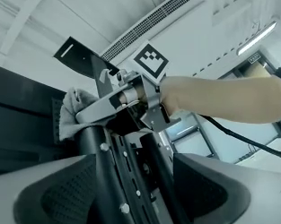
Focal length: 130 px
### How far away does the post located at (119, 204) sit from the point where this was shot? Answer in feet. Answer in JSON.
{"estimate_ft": 0.6}

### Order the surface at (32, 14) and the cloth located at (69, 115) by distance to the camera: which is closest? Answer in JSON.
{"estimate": "cloth located at (69, 115)"}

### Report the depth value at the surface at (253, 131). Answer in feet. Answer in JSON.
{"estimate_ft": 9.4}

